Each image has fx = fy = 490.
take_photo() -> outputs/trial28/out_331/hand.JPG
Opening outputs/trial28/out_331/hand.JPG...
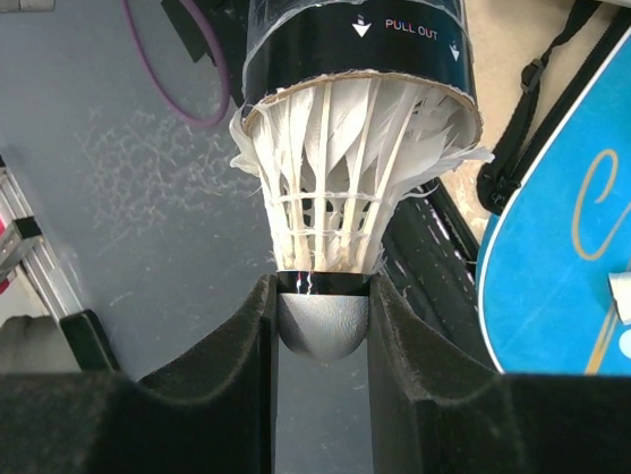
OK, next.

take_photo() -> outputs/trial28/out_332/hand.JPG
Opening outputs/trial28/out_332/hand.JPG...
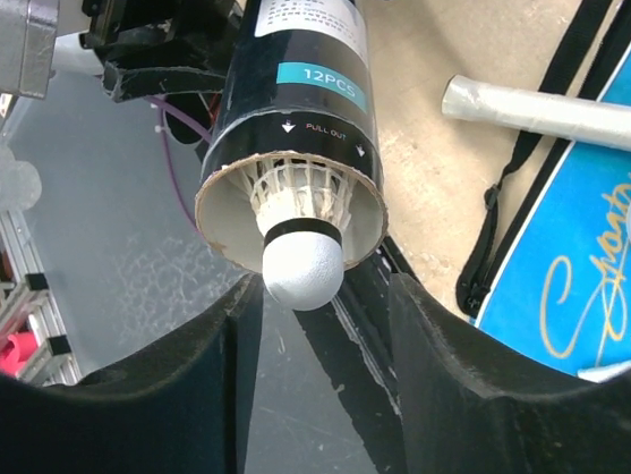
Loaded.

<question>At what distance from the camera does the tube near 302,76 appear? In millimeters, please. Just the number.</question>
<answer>173</answer>
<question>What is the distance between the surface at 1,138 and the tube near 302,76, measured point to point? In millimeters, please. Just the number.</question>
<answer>857</answer>
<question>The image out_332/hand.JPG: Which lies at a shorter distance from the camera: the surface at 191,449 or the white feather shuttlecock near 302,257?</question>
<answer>surface at 191,449</answer>
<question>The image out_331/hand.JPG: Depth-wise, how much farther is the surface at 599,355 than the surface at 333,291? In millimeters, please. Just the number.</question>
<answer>191</answer>
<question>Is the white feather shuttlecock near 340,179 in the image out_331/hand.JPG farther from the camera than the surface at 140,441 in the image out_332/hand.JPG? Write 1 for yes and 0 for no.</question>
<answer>1</answer>
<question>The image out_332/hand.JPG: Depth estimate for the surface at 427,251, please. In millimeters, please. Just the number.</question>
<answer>402</answer>
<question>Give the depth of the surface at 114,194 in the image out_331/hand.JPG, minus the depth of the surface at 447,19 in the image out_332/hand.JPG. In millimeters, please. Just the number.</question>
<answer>180</answer>
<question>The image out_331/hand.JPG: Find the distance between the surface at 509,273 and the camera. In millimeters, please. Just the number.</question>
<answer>332</answer>
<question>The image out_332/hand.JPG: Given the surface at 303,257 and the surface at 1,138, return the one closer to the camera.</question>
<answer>surface at 303,257</answer>
